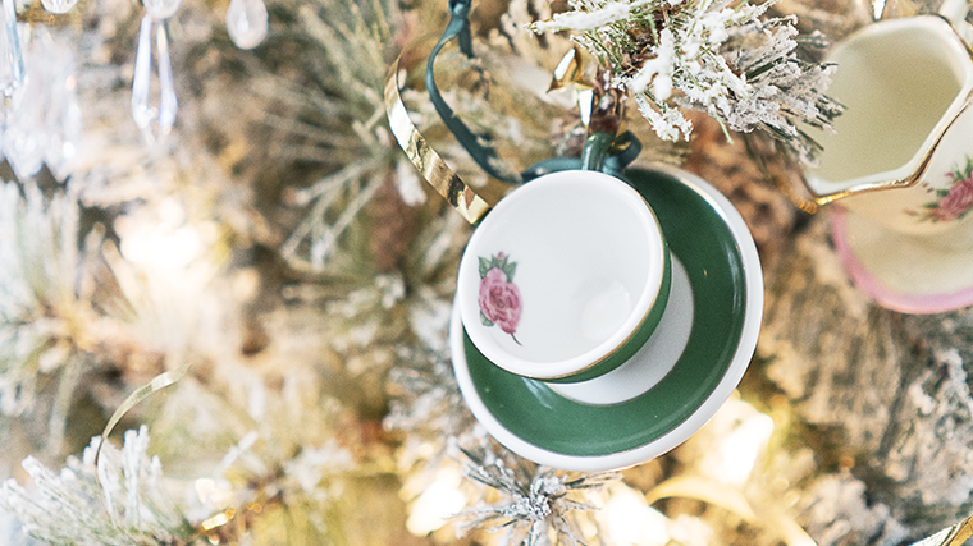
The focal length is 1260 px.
need width of the green rimmed plate at pixel (683, 386)
A rough figure will do. Don't use digits. seven centimetres
is the mini cup and saucer ornament at pixel (606, 310) thinner than 4 centimetres across no
